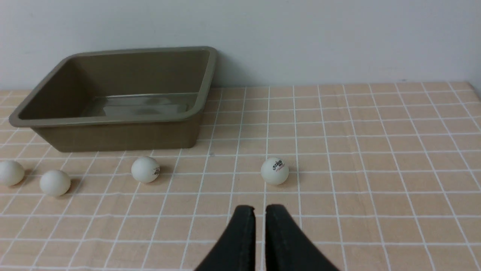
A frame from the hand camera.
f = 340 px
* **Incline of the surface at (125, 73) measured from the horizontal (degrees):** 85
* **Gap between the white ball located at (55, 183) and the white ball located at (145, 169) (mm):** 97
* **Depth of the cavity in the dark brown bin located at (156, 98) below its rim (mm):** 88
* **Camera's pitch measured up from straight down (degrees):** 50
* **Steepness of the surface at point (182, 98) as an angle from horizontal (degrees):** 0
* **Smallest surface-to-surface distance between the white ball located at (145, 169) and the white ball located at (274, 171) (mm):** 153
